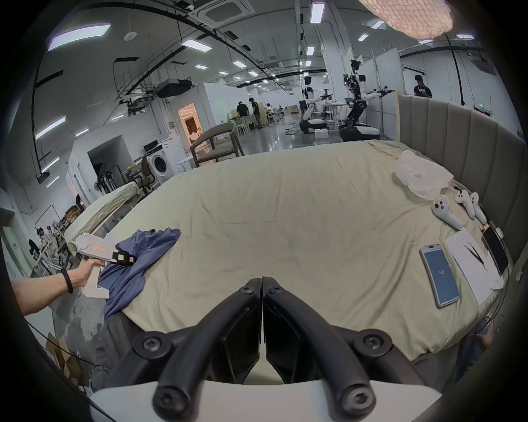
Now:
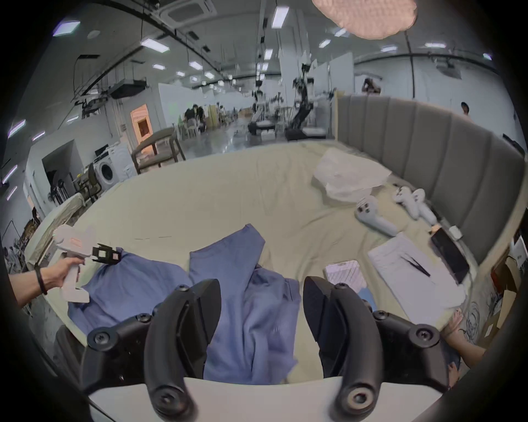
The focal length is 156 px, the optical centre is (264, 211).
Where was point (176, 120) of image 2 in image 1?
[225, 117]
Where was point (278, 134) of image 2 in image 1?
[331, 133]
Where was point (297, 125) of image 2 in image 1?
[352, 124]
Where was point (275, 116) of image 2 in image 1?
[324, 113]
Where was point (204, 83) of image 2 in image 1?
[248, 82]
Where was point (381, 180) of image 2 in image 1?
[447, 182]
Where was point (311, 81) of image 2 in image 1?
[363, 79]
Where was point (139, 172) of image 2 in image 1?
[197, 165]
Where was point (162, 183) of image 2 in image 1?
[240, 173]
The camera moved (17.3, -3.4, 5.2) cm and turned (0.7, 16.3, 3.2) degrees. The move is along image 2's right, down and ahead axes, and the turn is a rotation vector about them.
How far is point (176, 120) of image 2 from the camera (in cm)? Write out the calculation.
Same point in image 1: (225, 117)
Lens distortion: too large to triangulate
Depth by eye ≈ 575.5 cm
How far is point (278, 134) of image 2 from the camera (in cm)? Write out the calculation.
Same point in image 1: (331, 133)
Lens distortion: too large to triangulate
Depth by eye ≈ 351.4 cm
